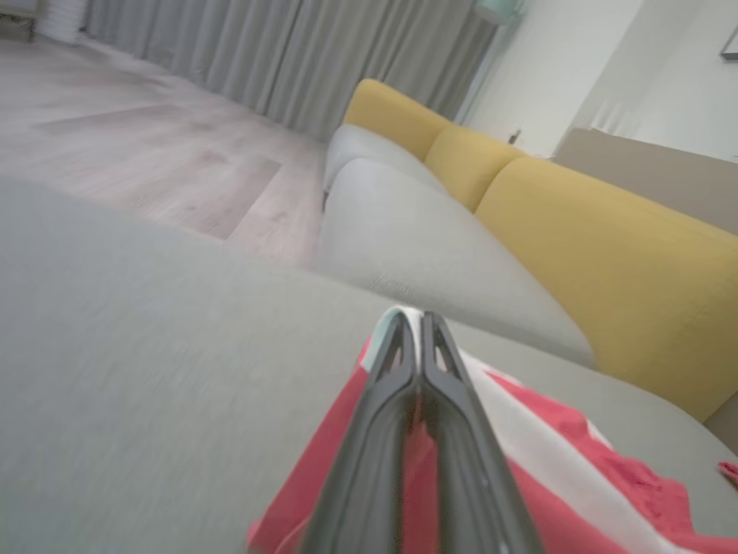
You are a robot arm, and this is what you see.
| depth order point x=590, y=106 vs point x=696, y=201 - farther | point x=590, y=106 |
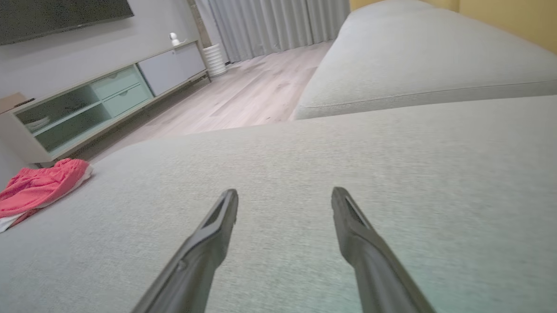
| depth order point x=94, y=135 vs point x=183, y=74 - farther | point x=183, y=74 |
